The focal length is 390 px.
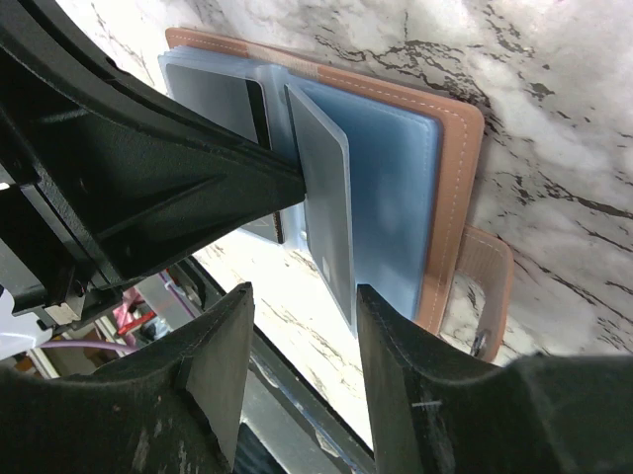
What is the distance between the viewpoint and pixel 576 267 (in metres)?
0.107

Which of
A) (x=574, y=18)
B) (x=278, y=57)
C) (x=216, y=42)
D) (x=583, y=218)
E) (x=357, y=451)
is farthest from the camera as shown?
(x=357, y=451)

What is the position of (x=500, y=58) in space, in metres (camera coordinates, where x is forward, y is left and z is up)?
(0.092, -0.043, 0.043)

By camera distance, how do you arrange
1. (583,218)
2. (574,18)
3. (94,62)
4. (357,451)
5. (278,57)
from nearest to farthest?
(574,18)
(583,218)
(94,62)
(278,57)
(357,451)

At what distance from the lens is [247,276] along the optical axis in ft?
1.033

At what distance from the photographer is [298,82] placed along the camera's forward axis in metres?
0.137

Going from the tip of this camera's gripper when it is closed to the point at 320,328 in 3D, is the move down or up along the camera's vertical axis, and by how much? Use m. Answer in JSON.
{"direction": "down", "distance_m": 0.040}

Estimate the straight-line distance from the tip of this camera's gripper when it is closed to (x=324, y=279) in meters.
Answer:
0.035

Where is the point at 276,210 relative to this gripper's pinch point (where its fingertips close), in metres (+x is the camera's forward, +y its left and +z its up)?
(0.014, 0.012, 0.032)

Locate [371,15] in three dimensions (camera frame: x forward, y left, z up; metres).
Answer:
(0.109, -0.015, 0.064)

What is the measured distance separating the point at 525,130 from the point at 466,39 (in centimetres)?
2.7

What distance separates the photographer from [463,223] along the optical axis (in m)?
0.120

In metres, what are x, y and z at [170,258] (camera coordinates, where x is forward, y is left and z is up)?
(0.150, 0.058, -0.007)

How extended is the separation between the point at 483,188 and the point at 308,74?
0.073 meters

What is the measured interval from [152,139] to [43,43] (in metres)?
0.037

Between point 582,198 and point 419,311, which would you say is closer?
point 582,198

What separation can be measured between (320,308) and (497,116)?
0.169 metres

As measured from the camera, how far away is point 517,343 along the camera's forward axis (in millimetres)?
139

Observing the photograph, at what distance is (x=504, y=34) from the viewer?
0.088m

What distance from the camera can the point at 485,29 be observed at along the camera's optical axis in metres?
0.091

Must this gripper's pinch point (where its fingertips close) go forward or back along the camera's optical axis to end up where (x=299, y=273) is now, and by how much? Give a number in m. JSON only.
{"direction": "forward", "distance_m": 0.089}

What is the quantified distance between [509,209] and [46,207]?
5.50 inches

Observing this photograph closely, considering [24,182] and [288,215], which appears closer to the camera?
[24,182]

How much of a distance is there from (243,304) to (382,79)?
0.083 meters

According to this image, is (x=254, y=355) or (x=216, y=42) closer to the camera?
(x=216, y=42)

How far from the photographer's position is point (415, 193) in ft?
0.397

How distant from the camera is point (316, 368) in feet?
1.038
